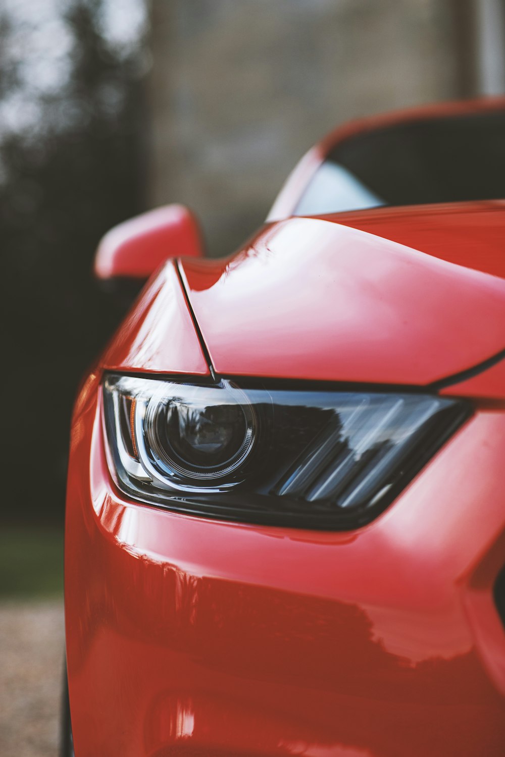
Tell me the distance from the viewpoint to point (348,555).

119.3 cm, roughly.

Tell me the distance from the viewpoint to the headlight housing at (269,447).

129.0 cm, roughly.

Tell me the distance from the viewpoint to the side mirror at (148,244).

215.9 cm, roughly.

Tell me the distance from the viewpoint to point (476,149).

261.5 cm, roughly.

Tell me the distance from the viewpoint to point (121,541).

126.3 cm, roughly.

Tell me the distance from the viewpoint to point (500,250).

135.8 cm, roughly.

